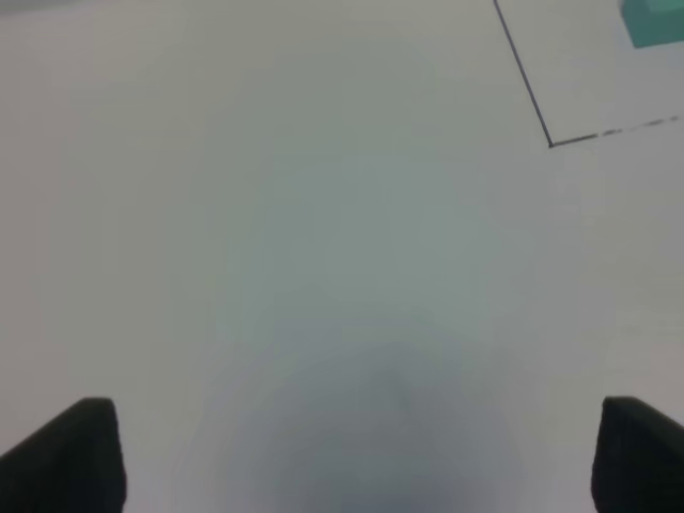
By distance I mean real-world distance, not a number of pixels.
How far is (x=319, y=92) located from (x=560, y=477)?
0.33 meters

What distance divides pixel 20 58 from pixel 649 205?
0.51 metres

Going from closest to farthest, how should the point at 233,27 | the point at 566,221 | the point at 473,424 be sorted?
the point at 473,424 < the point at 566,221 < the point at 233,27

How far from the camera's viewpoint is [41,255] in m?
0.48

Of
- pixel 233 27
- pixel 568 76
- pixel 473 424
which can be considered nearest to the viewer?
pixel 473 424

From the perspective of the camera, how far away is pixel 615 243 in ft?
1.50

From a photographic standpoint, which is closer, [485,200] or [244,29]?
[485,200]

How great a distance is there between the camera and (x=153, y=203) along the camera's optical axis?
49.2cm

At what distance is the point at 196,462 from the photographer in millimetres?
423

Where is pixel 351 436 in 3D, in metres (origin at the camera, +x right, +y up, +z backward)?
(0.007, -0.119, -0.422)

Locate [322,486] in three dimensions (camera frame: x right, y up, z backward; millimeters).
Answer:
(-12, -147, -412)

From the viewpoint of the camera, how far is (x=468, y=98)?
505mm

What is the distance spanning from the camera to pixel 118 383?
1.462ft

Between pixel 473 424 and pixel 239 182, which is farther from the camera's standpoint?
pixel 239 182

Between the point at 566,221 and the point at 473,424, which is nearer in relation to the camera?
the point at 473,424

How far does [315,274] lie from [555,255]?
0.552 feet

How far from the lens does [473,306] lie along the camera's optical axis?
17.61 inches

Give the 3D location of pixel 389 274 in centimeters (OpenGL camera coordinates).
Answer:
(3.4, -1.5, -46.0)

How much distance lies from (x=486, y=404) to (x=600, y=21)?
0.32 meters

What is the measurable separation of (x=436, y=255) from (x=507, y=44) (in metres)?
0.19

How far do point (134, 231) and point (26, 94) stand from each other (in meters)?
0.16

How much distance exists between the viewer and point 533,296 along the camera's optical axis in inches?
17.59

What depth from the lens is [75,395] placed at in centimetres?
44.5
